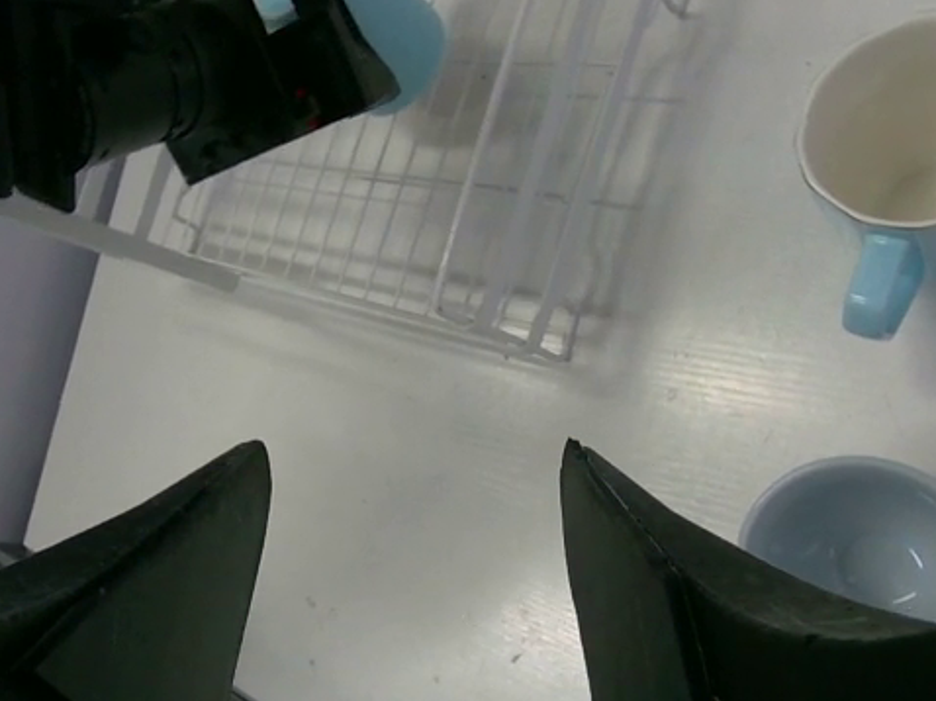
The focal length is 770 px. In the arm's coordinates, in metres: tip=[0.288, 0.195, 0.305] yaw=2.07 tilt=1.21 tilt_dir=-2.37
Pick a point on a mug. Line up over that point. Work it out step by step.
Mug: pixel (925, 126)
Going straight down, the gripper lands at: (772, 522)
Offset right in the picture ≈ 0.091 m
Offset up in the picture ≈ 0.158 m
Picture right, in the arm's axes = (cos(yaw), sin(yaw)) = (cos(2.07), sin(2.07)) = (-0.479, 0.878)
Picture up, in the arm's axes = (-sin(yaw), cos(yaw)) = (-0.878, -0.479)
Move = offset right · picture right + offset up · picture up = 0.091 · (-0.479, 0.878) + 0.158 · (-0.878, -0.479) = (-0.182, 0.004) m
Target = tip + move = (0.288, 0.195) + (-0.182, 0.004) = (0.106, 0.199) m
Distance to move = √((-0.182)² + 0.004²) = 0.182 m
Lined up before moving (within 0.02 m)? 0.182 ≥ 0.02, so no
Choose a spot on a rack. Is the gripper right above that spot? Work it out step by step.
Rack: pixel (451, 210)
Going straight down, the gripper lands at: (772, 522)
Offset right in the picture ≈ -0.189 m
Offset up in the picture ≈ 0.217 m
Picture right, in the arm's axes = (cos(yaw), sin(yaw)) = (cos(2.07), sin(2.07)) = (-0.479, 0.878)
Picture up, in the arm's axes = (-sin(yaw), cos(yaw)) = (-0.878, -0.479)
Move = offset right · picture right + offset up · picture up = -0.189 · (-0.479, 0.878) + 0.217 · (-0.878, -0.479) = (-0.100, -0.270) m
Target = tip + move = (0.288, 0.195) + (-0.100, -0.270) = (0.188, -0.075) m
Distance to move = √((-0.100)² + (-0.270)²) = 0.288 m
Lined up (within 0.02 m)? 0.288 ≥ 0.02, so no
